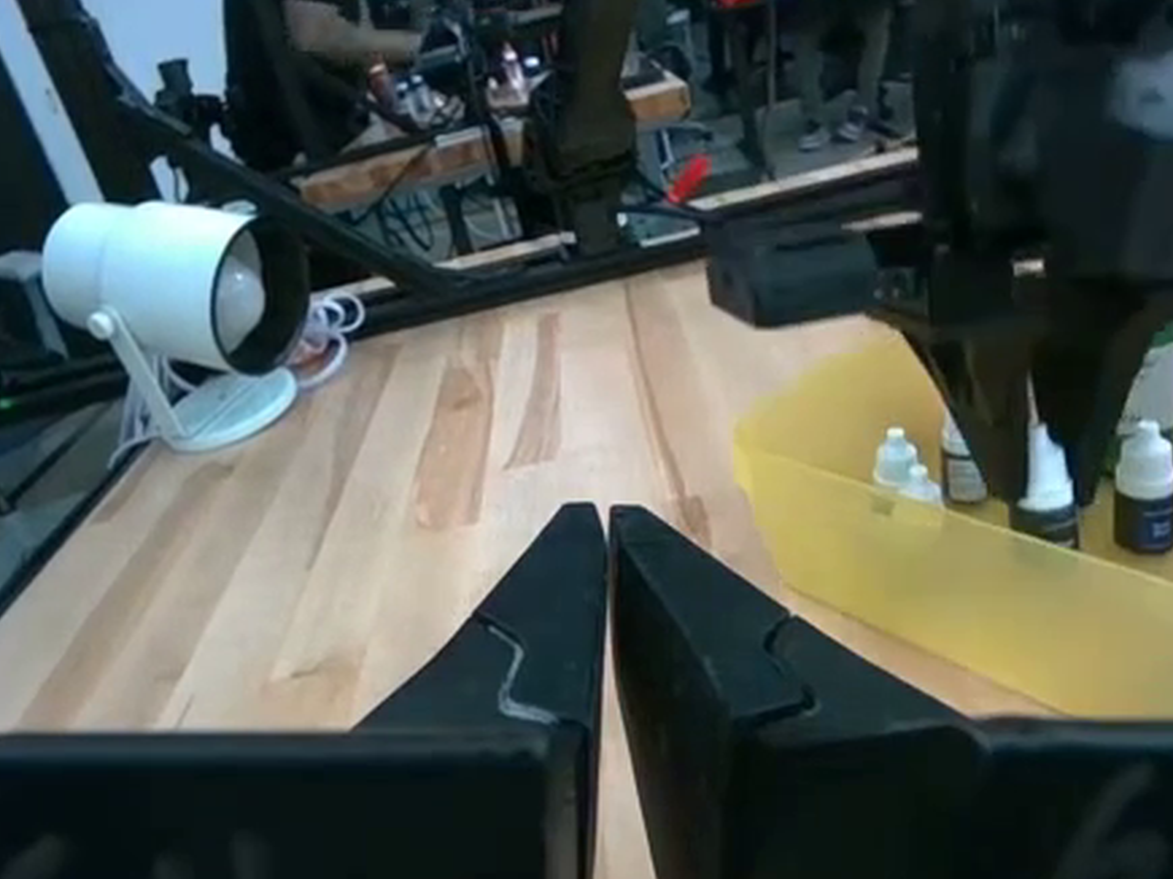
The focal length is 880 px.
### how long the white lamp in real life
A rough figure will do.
around 18 centimeters

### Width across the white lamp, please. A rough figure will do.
around 12 centimeters

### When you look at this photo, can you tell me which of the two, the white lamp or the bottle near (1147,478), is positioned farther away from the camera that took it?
the white lamp

